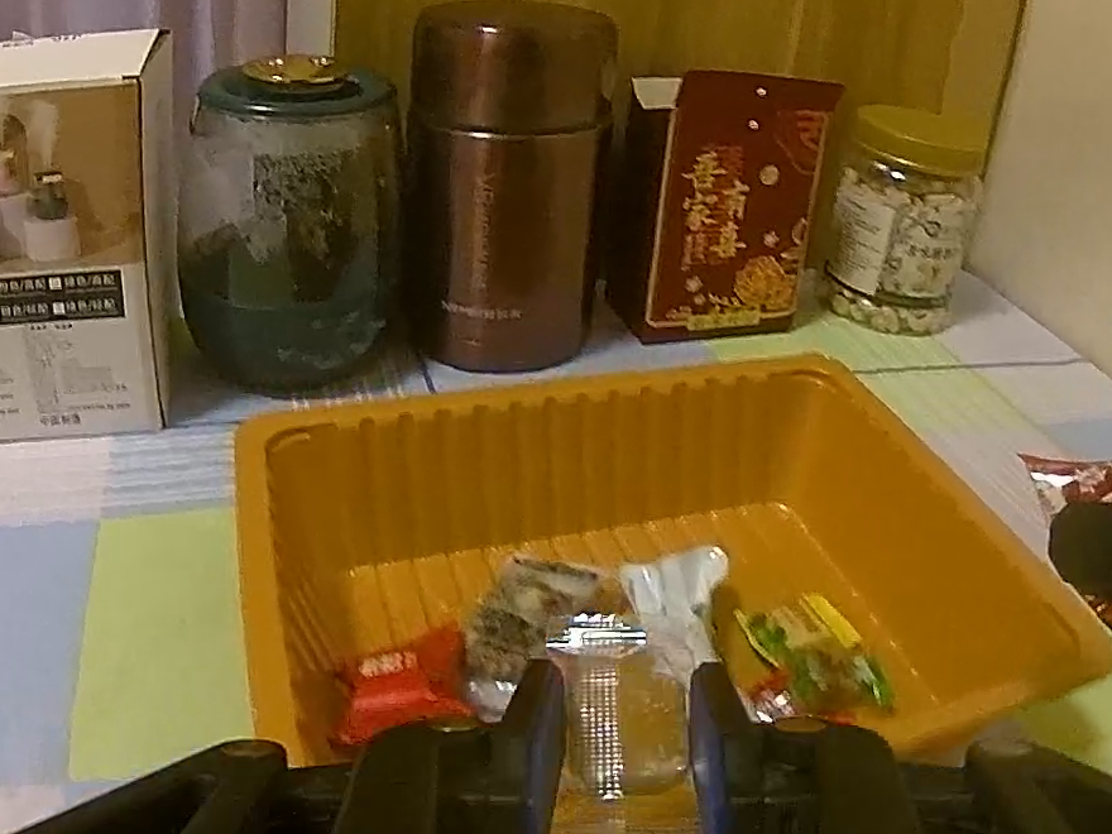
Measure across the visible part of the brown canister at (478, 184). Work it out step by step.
Actual size ≈ 10.1 cm
Edges: (410, 180), (597, 192)
Size in the image = √((597 − 410)² + (192 − 180)²) = 187 px
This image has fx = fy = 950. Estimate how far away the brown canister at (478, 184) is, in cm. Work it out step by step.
Distance = focal length × actual size ÷ size in the image = 950 × 10.1 ÷ 187 = 51.3 cm
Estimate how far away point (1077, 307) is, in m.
0.654
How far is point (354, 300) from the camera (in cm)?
46.7
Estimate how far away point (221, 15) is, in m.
1.132
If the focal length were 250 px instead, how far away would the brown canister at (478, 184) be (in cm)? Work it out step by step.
Distance = focal length × actual size ÷ size in the image = 250 × 10.1 ÷ 187 = 13.5 cm
